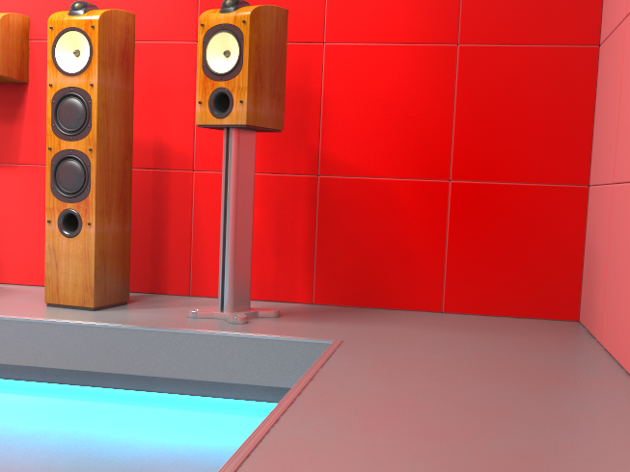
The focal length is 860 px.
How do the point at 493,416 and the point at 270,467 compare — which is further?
the point at 493,416

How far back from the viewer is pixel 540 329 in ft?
9.61

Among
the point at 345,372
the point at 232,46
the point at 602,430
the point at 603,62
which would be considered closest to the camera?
the point at 602,430

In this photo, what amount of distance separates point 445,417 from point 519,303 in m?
1.58

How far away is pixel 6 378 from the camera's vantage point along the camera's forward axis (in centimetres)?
292

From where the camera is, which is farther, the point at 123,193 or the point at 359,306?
the point at 359,306

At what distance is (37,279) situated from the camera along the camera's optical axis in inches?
139

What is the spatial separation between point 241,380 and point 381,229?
0.96 m

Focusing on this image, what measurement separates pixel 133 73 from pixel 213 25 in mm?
431

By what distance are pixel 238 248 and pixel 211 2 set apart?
3.49ft

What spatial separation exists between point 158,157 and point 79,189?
0.56 m

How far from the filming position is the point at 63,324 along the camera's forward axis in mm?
2660

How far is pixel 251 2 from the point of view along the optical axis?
3.32m

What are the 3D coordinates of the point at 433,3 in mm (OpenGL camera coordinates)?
(436, 856, -3203)

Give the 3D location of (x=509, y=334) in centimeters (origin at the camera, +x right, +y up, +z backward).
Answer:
(64, -32, -280)

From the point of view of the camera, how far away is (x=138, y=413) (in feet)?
8.37

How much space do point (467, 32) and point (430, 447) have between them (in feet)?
6.75

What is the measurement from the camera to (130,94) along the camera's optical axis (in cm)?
306

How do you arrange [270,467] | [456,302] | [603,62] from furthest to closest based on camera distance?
[456,302]
[603,62]
[270,467]

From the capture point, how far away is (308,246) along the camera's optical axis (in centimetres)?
332

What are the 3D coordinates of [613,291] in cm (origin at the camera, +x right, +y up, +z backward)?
(88, -16, -253)

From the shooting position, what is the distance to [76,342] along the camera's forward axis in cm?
266

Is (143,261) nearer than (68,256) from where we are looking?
No
